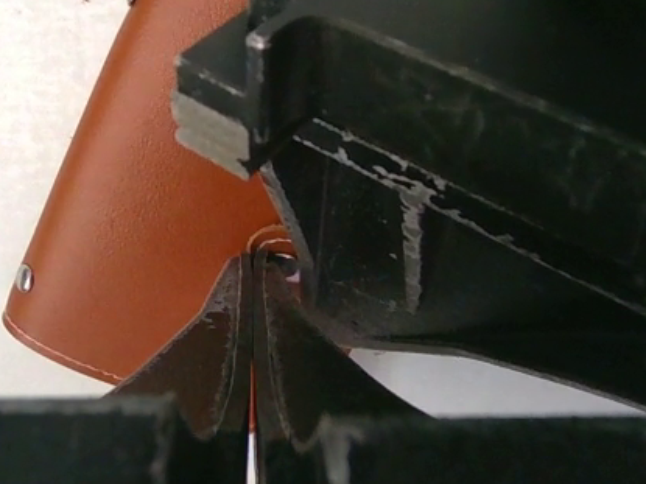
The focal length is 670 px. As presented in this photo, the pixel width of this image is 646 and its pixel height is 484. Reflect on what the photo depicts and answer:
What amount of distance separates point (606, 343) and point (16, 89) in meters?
0.129

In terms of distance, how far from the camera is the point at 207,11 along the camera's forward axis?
0.413 ft

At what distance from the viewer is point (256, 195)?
0.462 ft

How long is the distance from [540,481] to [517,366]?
0.254 ft

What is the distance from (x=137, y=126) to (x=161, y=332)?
48 millimetres

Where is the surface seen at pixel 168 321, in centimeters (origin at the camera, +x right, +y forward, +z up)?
(-3.5, 15.2, -1.8)

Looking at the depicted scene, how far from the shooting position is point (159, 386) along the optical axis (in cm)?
8.0

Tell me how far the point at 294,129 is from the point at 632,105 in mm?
27

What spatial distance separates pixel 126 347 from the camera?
0.506 ft

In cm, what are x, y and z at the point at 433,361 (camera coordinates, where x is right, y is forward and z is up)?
(2.9, 18.8, -3.2)

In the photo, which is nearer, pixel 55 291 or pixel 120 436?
pixel 120 436

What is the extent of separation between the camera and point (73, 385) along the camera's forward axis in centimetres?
18.4

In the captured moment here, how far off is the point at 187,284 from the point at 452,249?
0.222 feet

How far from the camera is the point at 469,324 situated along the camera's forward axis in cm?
11.4

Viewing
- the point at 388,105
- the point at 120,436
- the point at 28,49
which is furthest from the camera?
the point at 28,49

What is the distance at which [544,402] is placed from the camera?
19.6 cm

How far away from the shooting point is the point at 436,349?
0.122m

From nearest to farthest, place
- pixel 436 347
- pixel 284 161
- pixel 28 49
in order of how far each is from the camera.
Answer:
pixel 284 161 → pixel 436 347 → pixel 28 49

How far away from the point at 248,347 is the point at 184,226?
53 millimetres

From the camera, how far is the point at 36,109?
0.488 feet

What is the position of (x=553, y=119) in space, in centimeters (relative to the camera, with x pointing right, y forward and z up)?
(1.6, 4.7, 0.9)

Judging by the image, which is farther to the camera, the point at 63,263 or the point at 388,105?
the point at 63,263

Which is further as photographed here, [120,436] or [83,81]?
[83,81]
